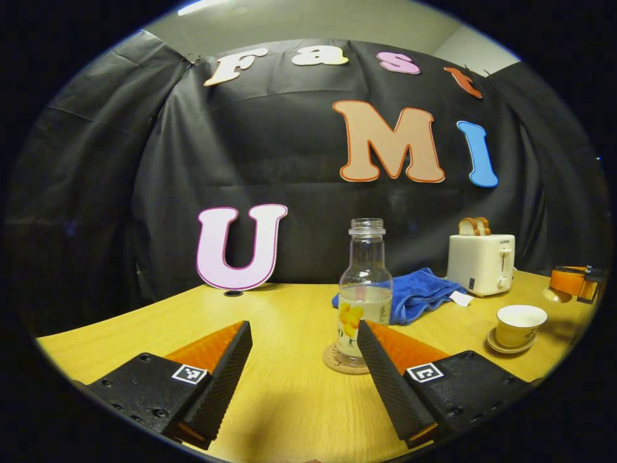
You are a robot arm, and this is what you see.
**What's the depth to the point at column 398, row 381 in inches? Answer in a sentence.**
The point at column 398, row 381 sits about 2.5 inches away.

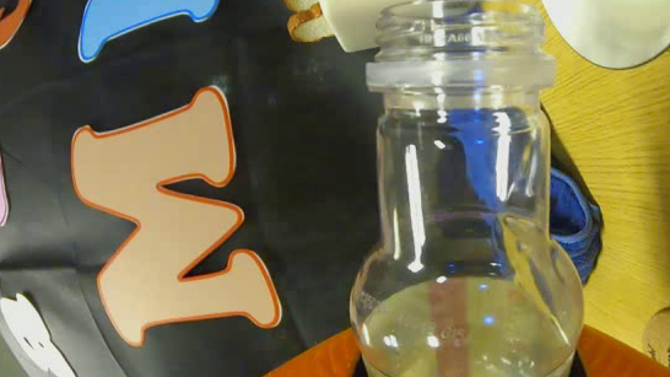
**What's the depth to the point at column 626, row 257 in inches? Answer in a sentence.**
The point at column 626, row 257 sits about 9.5 inches away.

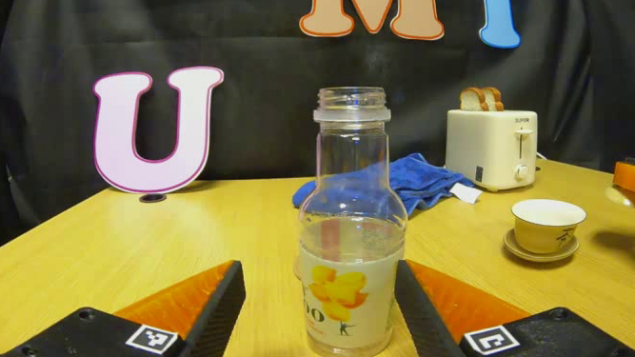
**What's the depth to the point at column 358, row 334 in inches? Answer in a sentence.**
The point at column 358, row 334 sits about 6.8 inches away.

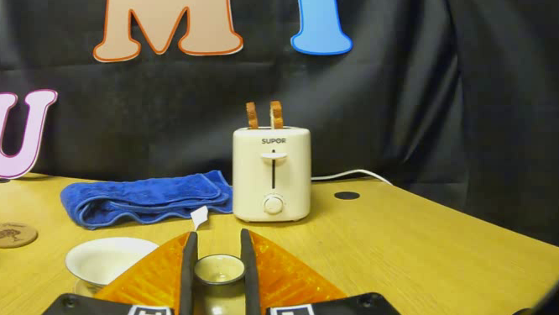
**What's the depth to the point at column 371, row 129 in inches? Answer in a sentence.**
The point at column 371, row 129 sits about 27.6 inches away.

